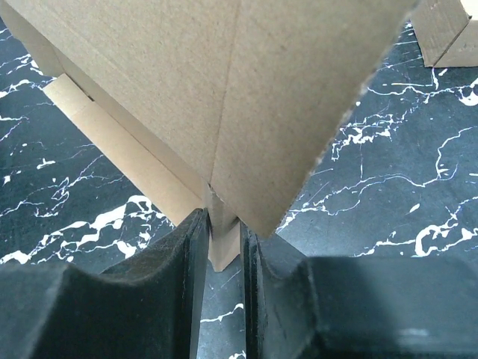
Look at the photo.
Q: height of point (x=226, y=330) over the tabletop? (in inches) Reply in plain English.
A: Point (x=226, y=330) is 0 inches above the tabletop.
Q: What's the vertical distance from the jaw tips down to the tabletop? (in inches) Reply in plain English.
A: To bring its tips level with the tabletop, the hand must descend 3 inches.
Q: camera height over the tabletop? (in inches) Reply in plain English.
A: The camera is 9 inches above the tabletop.
